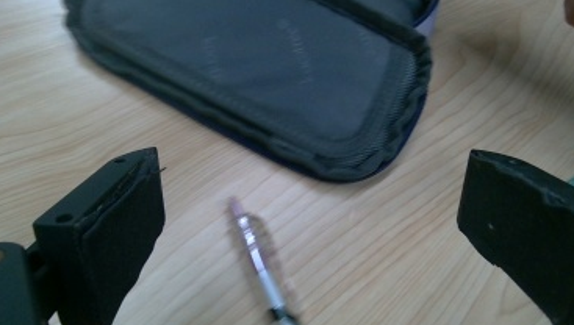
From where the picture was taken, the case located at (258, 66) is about eight inches away.
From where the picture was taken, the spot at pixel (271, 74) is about eight inches away.
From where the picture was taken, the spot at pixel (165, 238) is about six inches away.
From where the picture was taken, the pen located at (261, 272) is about six inches away.
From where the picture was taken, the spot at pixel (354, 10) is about eight inches away.
